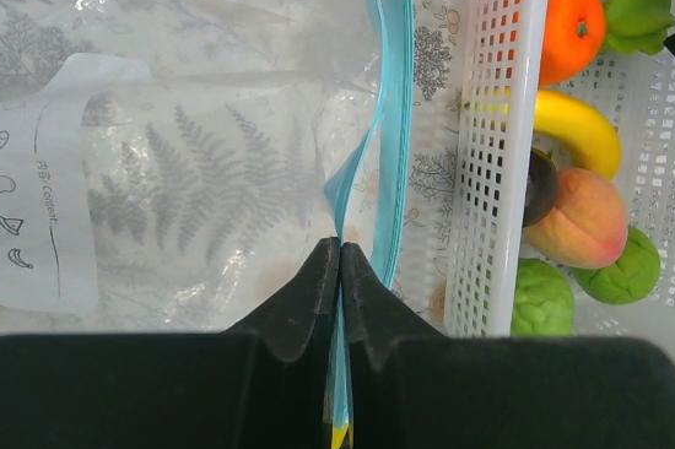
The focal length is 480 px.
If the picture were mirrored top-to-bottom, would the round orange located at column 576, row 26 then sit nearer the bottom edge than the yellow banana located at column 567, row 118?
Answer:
yes
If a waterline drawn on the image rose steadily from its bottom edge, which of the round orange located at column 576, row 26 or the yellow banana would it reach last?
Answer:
the round orange
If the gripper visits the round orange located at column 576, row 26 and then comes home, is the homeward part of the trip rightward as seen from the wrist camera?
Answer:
no
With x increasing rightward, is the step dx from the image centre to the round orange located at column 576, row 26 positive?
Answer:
yes
